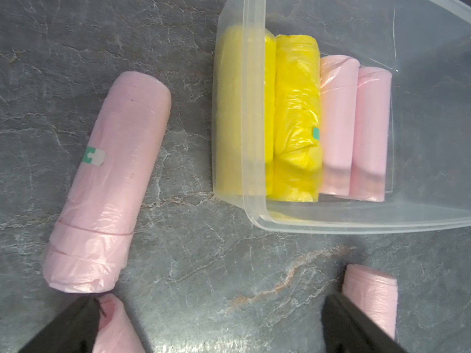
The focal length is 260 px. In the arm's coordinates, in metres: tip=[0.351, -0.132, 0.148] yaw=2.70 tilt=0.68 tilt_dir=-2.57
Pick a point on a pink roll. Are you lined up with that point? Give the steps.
Pink roll: at (94, 227)
Where the gripper would land if lowered vertically: (141, 241)
Error right in the picture ≈ -0.038 m
Error up in the picture ≈ 0.019 m
Picture right, in the arm's axes = (cos(yaw), sin(yaw)) = (cos(2.70), sin(2.70)) = (-0.904, 0.427)
Picture up, in the arm's axes = (-sin(yaw), cos(yaw)) = (-0.427, -0.904)
Move = error right × picture right + error up × picture up = -0.038 × (-0.904, 0.427) + 0.019 × (-0.427, -0.904) = (0.026, -0.033) m
New position = tip + move = (0.351, -0.132) + (0.026, -0.033) = (0.377, -0.165) m
Length of the move = √(0.026² + (-0.033)²) = 0.042 m
Lined up (within 0.02 m)? 0.042 ≥ 0.02, so no
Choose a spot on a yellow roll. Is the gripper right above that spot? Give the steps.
Yellow roll: at (296, 147)
Where the gripper would land if lowered vertically: (141, 241)
Error right in the picture ≈ 0.118 m
Error up in the picture ≈ 0.075 m
Picture right, in the arm's axes = (cos(yaw), sin(yaw)) = (cos(2.70), sin(2.70)) = (-0.904, 0.427)
Picture up, in the arm's axes = (-sin(yaw), cos(yaw)) = (-0.427, -0.904)
Move = error right × picture right + error up × picture up = 0.118 × (-0.904, 0.427) + 0.075 × (-0.427, -0.904) = (-0.139, -0.017) m
New position = tip + move = (0.351, -0.132) + (-0.139, -0.017) = (0.212, -0.149) m
Length of the move = √((-0.139)² + (-0.017)²) = 0.140 m
Lined up (within 0.02 m)? 0.140 ≥ 0.02, so no
